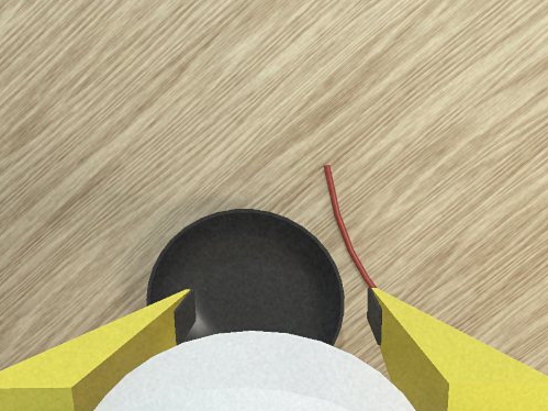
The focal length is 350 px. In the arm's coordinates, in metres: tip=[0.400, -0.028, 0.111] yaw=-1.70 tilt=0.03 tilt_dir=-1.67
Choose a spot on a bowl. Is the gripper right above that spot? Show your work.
Bowl: at (252, 276)
Where the gripper would land: (285, 237)
Error right in the picture ≈ -0.033 m
Error up in the picture ≈ -0.041 m
Picture right, in the arm's axes = (cos(yaw), sin(yaw)) = (cos(-1.70), sin(-1.70)) = (-0.129, -0.992)
Picture up, in the arm's axes = (-sin(yaw), cos(yaw)) = (0.992, -0.129)
Move = error right × picture right + error up × picture up = -0.033 × (-0.129, -0.992) + (-0.041) × (0.992, -0.129) = (-0.036, 0.038) m
New position = tip + move = (0.400, -0.028) + (-0.036, 0.038) = (0.364, 0.010) m
Distance to move = √((-0.036)² + 0.038²) = 0.052 m
Lined up (within 0.02 m)? 0.052 ≥ 0.02, so no
